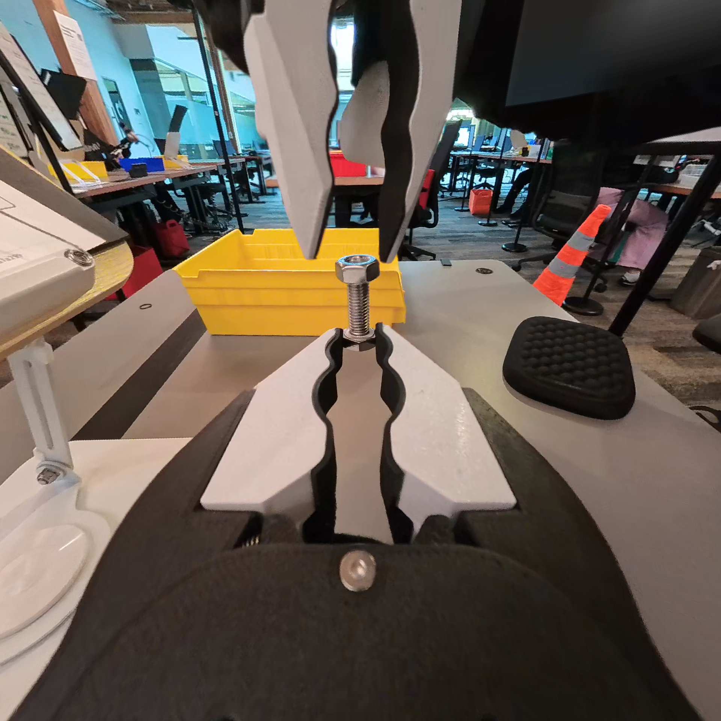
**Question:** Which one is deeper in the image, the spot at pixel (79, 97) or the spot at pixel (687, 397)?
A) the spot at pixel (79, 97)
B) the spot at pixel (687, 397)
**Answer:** A

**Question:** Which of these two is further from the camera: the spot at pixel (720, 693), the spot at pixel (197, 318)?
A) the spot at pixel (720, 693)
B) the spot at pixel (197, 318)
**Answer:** B

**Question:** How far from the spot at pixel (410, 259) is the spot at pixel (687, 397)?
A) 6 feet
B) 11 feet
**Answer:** A

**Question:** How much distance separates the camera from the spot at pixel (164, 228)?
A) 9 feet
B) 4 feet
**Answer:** A

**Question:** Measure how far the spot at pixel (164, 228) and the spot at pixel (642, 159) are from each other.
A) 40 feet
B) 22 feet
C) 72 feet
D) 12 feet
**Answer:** D

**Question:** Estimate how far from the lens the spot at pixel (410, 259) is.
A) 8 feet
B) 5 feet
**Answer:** A

